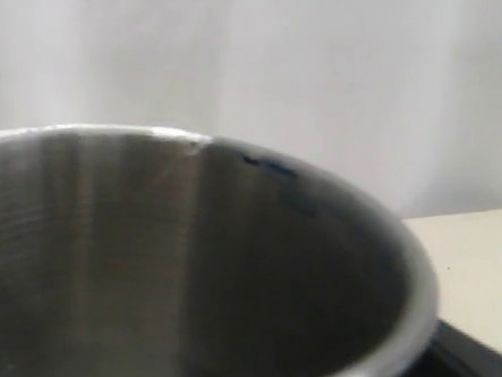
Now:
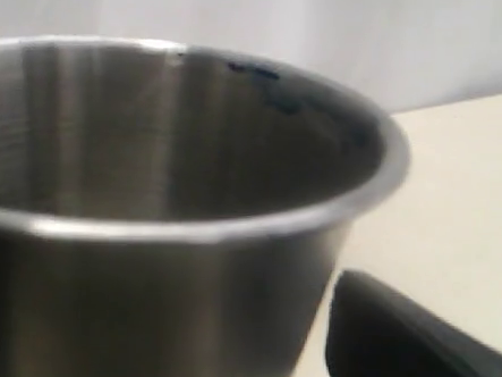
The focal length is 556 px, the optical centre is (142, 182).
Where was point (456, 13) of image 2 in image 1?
out of view
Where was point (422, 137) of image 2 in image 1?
out of view
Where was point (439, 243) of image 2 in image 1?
out of view
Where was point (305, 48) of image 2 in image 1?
[449, 125]
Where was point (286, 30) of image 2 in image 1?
[427, 105]
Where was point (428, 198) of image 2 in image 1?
out of view
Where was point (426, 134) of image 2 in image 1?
out of view
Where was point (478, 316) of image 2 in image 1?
out of view
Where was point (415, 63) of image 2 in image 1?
out of view
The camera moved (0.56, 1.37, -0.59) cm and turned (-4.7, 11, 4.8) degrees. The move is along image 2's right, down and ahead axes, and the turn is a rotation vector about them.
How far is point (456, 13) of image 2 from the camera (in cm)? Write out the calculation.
In image 1: out of view, so can't triangulate
Depth ≈ 48.2 cm
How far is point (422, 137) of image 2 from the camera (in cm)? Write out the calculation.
In image 1: out of view, so can't triangulate
Depth ≈ 44.7 cm
